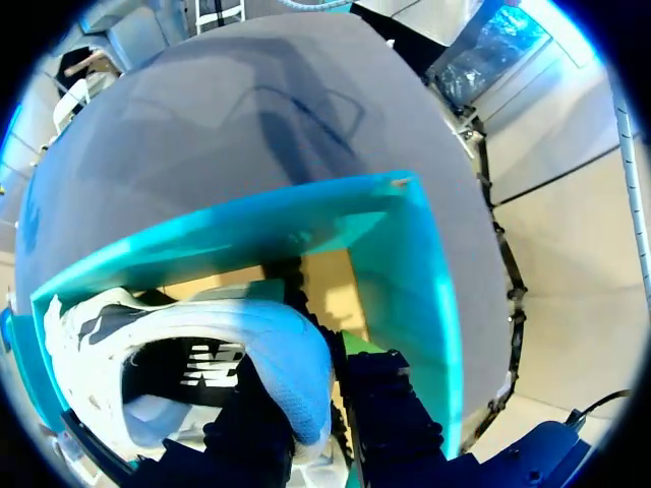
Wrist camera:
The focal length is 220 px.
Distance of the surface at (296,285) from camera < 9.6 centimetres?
no
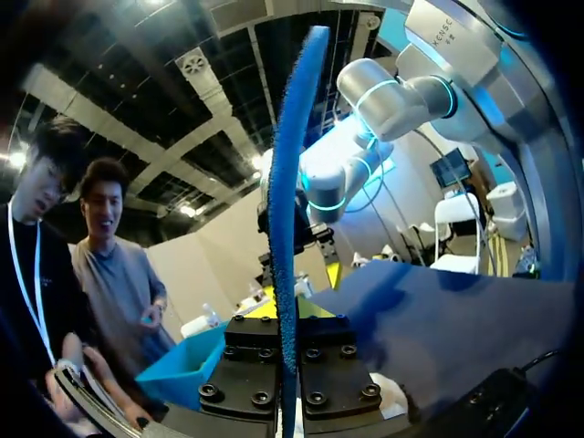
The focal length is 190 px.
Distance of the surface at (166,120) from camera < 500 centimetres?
yes
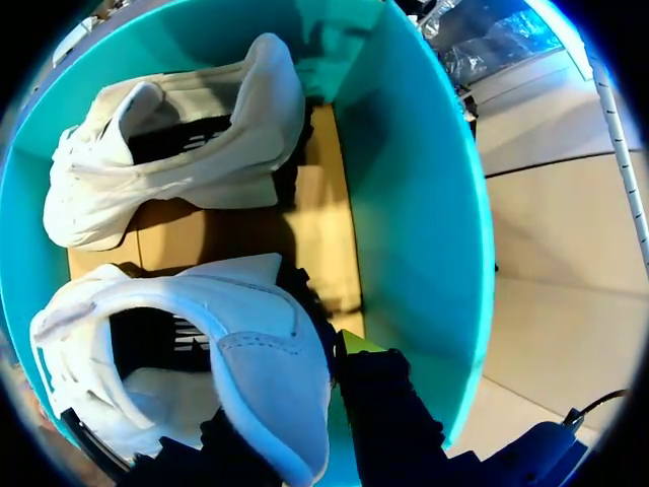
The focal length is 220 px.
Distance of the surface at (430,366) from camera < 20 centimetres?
yes
